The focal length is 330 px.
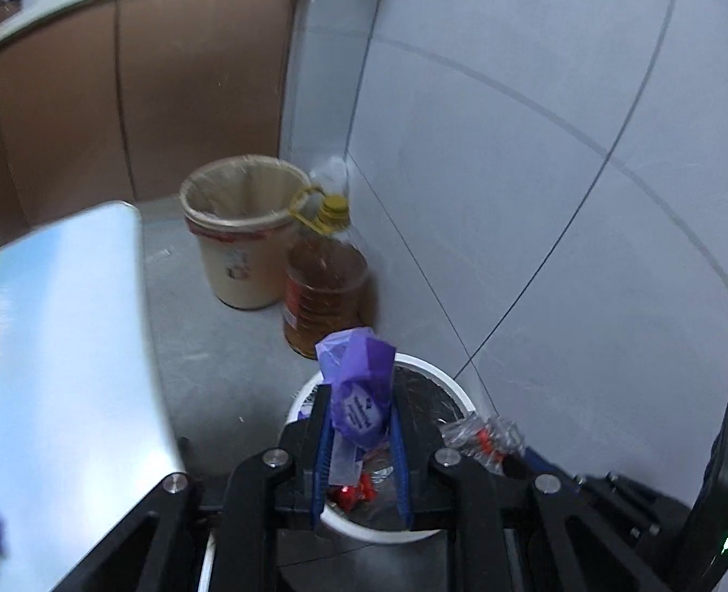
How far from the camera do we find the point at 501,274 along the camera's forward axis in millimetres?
347

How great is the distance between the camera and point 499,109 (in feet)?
0.994

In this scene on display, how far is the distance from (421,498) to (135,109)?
983 mm

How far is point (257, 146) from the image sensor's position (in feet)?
2.798

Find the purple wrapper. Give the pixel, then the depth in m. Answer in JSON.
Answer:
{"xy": [359, 392], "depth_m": 0.102}

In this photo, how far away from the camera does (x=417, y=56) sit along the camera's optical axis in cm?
42.3

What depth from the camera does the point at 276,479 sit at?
0.222 ft

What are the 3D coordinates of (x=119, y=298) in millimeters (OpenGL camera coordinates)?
(-172, -1, -188)

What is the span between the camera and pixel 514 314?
33.5cm

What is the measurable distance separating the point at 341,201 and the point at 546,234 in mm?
324

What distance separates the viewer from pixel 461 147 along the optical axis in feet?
1.245

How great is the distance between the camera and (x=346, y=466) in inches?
4.73

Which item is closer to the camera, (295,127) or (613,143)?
(613,143)

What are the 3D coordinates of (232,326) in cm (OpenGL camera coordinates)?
(-30.3, -6.9, -72.1)

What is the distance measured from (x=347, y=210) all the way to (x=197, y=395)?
0.468 metres

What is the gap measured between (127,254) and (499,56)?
417 mm

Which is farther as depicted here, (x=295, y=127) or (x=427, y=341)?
(x=295, y=127)

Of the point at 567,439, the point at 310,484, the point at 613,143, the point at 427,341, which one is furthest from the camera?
the point at 427,341
